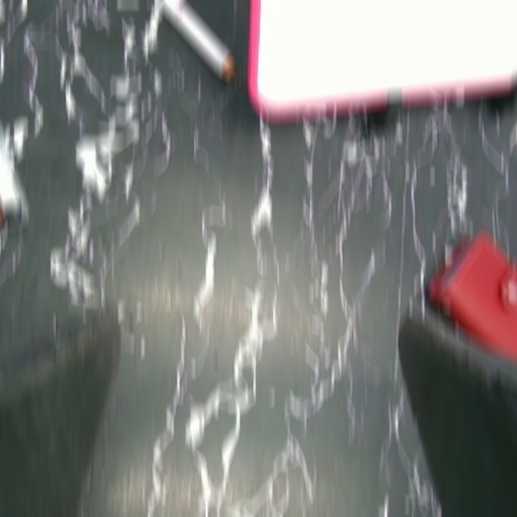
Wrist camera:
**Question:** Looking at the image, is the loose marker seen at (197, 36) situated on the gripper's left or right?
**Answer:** Left

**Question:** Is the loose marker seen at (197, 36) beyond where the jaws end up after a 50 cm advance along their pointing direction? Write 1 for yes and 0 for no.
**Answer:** 0

